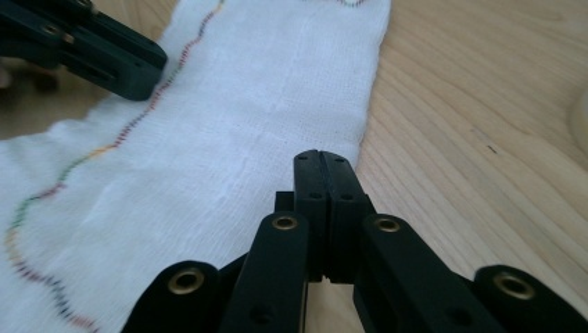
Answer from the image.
1. Pick the farther one: the surface at <402, 111> or the surface at <429, 215>.
the surface at <402, 111>
2. Locate the cloth with one point.
<229, 125>
3. Estimate depth: the surface at <187, 196>.
~12.5 cm
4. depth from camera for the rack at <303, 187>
I can't see the rack here.
